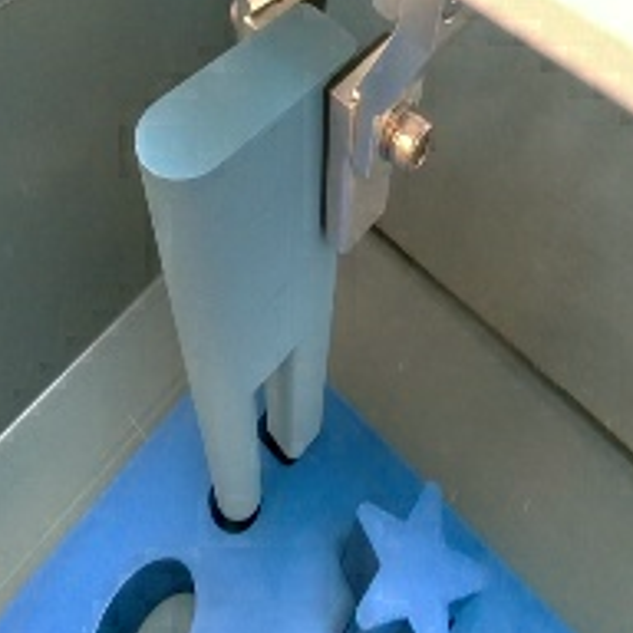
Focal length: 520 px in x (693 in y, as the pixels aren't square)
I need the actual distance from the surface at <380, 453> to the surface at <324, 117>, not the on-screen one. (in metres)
0.143 m
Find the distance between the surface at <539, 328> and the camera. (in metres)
0.306 m
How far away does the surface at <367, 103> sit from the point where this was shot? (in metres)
0.110 m
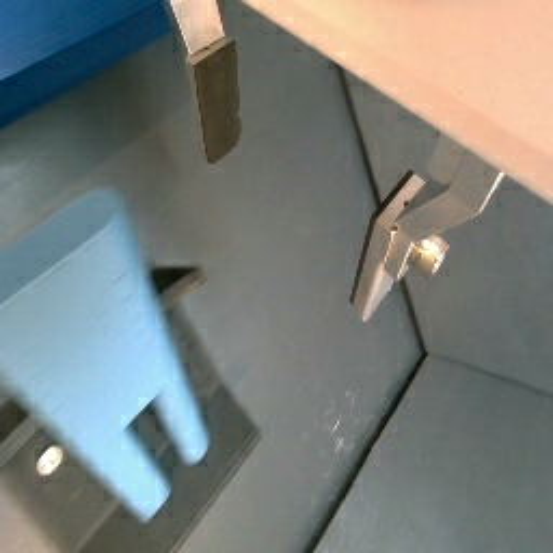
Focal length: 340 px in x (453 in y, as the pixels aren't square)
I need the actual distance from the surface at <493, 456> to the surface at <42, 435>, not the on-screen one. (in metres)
0.386 m
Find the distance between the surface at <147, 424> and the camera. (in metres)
0.215 m
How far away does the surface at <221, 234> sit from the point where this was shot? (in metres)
0.249 m
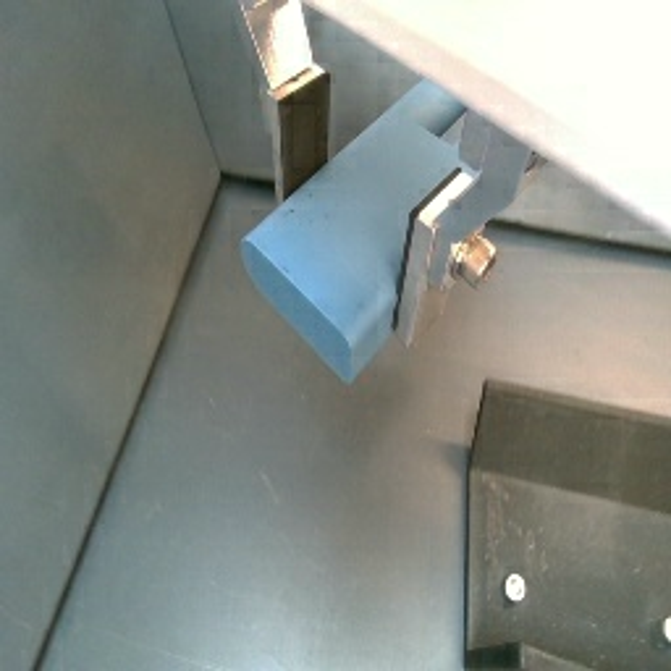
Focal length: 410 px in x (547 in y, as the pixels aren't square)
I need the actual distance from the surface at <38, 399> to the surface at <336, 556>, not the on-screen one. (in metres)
0.174 m
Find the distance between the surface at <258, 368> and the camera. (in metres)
0.273 m
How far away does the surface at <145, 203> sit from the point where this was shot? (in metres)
0.281 m
